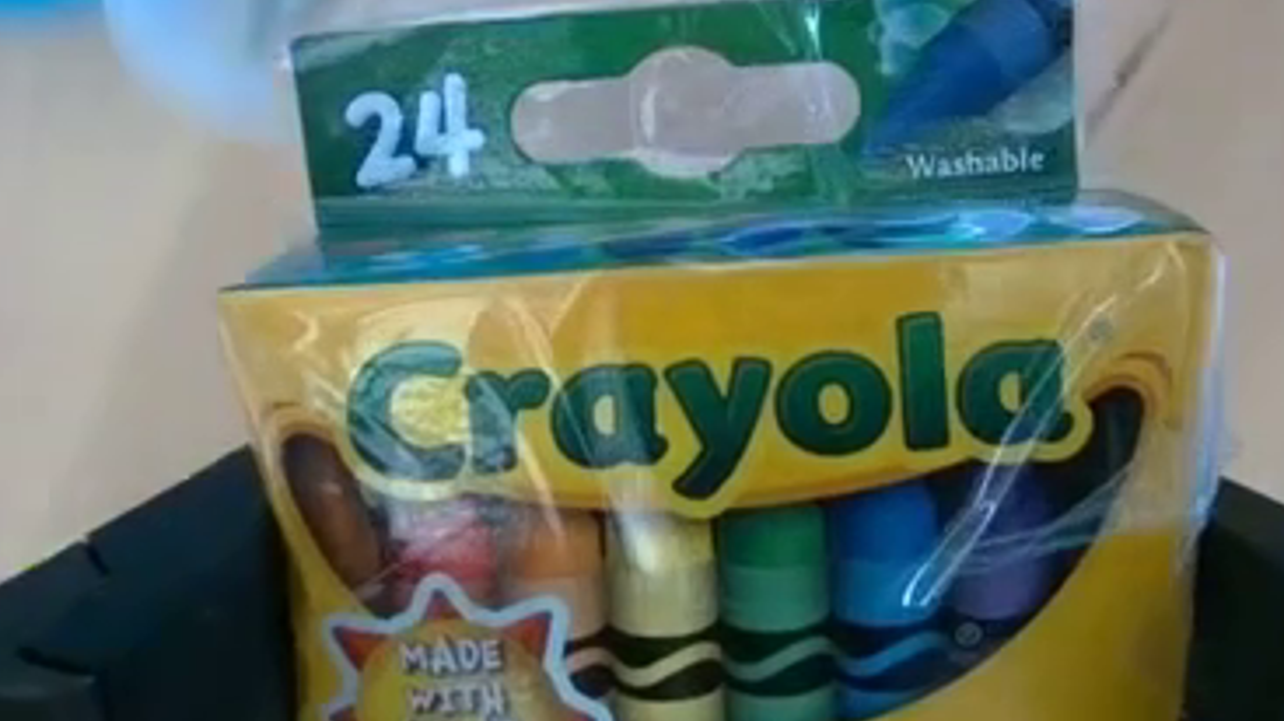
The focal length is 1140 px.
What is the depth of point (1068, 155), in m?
0.099
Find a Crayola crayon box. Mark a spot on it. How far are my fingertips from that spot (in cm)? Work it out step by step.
Where the fingertips would meet: pixel (723, 481), depth ≈ 11.0 cm
Crayola crayon box: pixel (729, 376), depth ≈ 7.8 cm
Forward = object depth - fingertip depth = 7.8 - 11.0 = -3.2 cm
Right of the fingertips ≈ -0.2 cm
Down from the fingertips ≈ -1.3 cm
Total distance = √(forward² + right² + down²) = √((-3.2)² + (-0.2)² + (-1.3)²) = 3.5 cm
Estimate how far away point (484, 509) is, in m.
0.080
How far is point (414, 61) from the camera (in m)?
0.102
